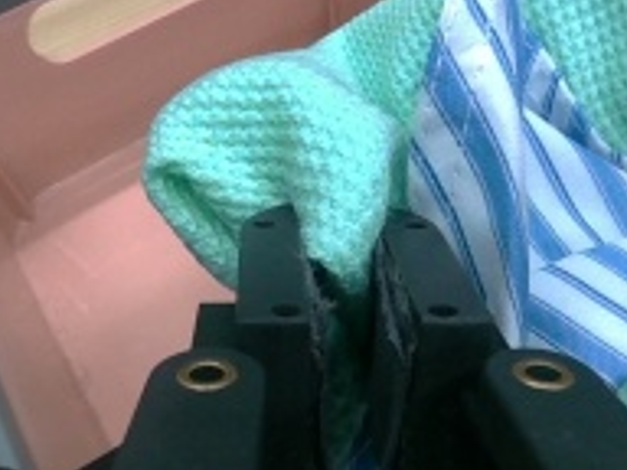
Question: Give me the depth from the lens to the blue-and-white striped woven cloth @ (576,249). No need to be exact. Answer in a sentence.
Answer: The estimated depth of the blue-and-white striped woven cloth @ (576,249) from the camera is 11 cm.

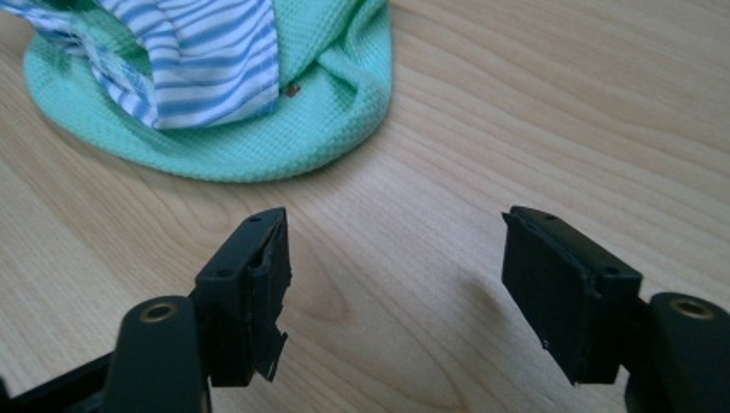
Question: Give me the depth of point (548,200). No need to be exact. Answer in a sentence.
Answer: The estimated depth of point (548,200) from the camera is 13 cm.

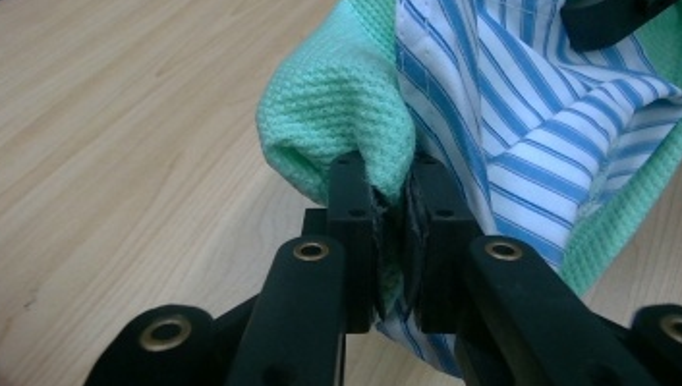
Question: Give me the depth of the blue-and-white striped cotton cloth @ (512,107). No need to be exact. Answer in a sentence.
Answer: The estimated depth of the blue-and-white striped cotton cloth @ (512,107) from the camera is 11 cm.

